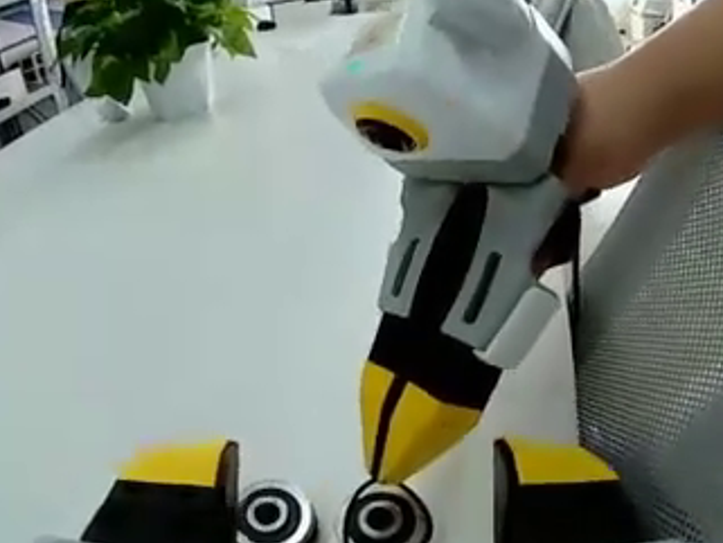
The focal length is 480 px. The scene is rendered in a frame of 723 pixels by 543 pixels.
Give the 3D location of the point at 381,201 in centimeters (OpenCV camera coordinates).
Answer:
(1.9, -6.7, 45.6)

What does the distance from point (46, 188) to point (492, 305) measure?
2.387ft

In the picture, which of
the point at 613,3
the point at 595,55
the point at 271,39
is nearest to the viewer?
the point at 595,55

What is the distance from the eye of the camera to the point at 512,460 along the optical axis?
9.5cm

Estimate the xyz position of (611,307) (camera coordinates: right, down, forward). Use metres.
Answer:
(0.167, 0.027, 0.289)

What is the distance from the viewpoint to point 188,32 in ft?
2.264

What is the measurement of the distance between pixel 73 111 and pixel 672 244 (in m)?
1.309

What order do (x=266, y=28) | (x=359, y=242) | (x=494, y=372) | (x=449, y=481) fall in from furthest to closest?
(x=266, y=28) → (x=359, y=242) → (x=449, y=481) → (x=494, y=372)

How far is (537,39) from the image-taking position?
136 millimetres

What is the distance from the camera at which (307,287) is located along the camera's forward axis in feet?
1.200

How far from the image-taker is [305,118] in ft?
2.268

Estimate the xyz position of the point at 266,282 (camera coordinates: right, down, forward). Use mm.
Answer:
(-76, 10, 376)

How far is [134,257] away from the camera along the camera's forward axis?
0.429 m

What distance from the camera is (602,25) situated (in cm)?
71.1

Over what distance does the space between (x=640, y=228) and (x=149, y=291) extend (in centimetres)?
38.2

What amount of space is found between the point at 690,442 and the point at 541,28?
0.708 ft

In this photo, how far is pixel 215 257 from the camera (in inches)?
16.25

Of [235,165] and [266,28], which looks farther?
[266,28]

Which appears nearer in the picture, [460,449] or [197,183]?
[460,449]

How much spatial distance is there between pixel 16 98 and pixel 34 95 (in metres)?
0.239

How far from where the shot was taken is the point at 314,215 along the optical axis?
453 millimetres

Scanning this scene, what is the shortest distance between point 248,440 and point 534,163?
21.2cm

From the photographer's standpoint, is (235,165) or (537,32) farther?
(235,165)
